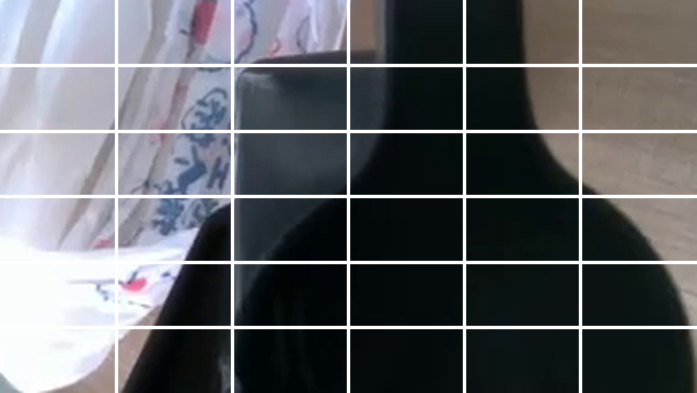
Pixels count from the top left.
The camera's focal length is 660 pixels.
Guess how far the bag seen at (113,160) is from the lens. Approx. 0.445 metres
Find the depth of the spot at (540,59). Approx. 0.368 metres
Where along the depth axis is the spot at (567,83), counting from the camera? Approx. 0.357 metres
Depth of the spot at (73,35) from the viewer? Approx. 0.444 metres
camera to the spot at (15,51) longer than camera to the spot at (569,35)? Yes
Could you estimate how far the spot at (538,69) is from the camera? Approx. 0.366 metres
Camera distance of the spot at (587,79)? Approx. 0.354 metres
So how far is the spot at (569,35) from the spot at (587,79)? Approx. 0.029 metres
